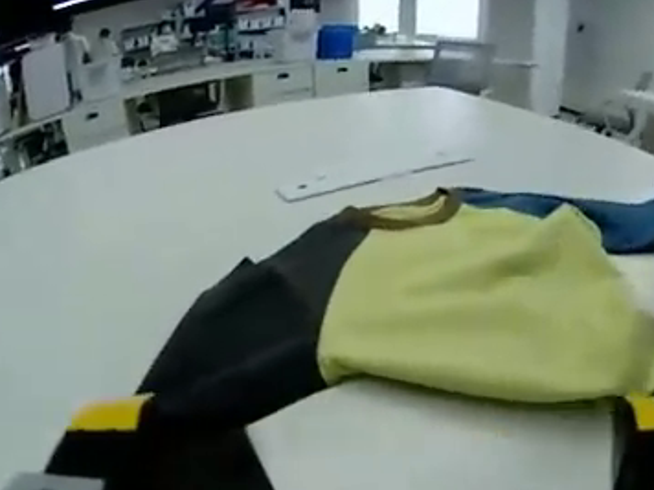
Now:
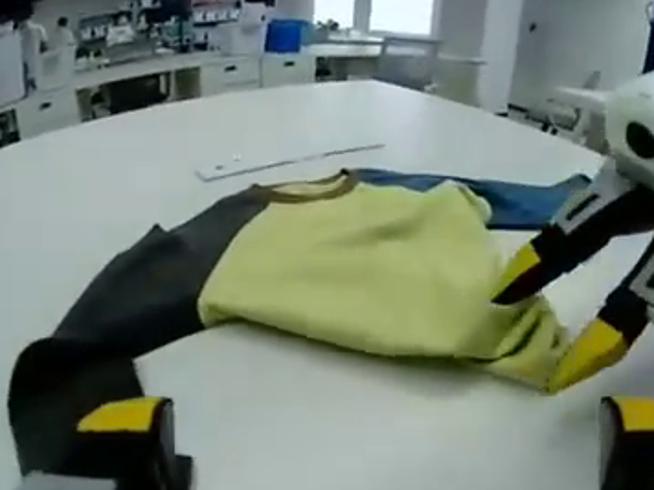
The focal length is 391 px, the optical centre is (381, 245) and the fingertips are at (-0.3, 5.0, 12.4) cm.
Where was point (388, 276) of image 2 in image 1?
[517, 313]
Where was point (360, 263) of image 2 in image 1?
[483, 300]
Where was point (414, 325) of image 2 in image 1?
[555, 370]
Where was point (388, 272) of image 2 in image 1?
[516, 309]
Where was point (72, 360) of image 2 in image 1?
[169, 428]
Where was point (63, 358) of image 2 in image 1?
[158, 426]
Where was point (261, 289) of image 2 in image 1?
[383, 335]
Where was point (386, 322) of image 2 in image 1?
[524, 367]
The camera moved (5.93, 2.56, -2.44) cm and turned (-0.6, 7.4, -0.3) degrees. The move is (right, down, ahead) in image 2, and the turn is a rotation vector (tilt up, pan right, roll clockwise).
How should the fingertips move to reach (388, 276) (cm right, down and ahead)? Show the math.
Match in image 1: (517, 313)
Lens distortion: too large to triangulate
Depth ~ 28.1 cm
Right of the camera = (x - centre x) * depth / focal length = (388 - 381) * 28.1 / 391 = 0.5 cm
Down from the camera = (y - centre y) * depth / focal length = (276 - 245) * 28.1 / 391 = 2.2 cm
From the fingertips = (right, down, depth) - fingertips = (0.5, 2.2, 28.1) - (-0.3, 5.0, 12.4) = (0.8, -2.8, 15.7) cm
Between the fingers? no
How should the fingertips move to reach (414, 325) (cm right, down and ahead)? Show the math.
Match in image 1: (555, 370)
Lens distortion: too large to triangulate
Depth ~ 24.7 cm
Right of the camera = (x - centre x) * depth / focal length = (414 - 381) * 24.7 / 391 = 2.1 cm
Down from the camera = (y - centre y) * depth / focal length = (325 - 245) * 24.7 / 391 = 5.1 cm
From the fingertips = (right, down, depth) - fingertips = (2.1, 5.1, 24.7) - (-0.3, 5.0, 12.4) = (2.4, 0.1, 12.3) cm
Between the fingers? no
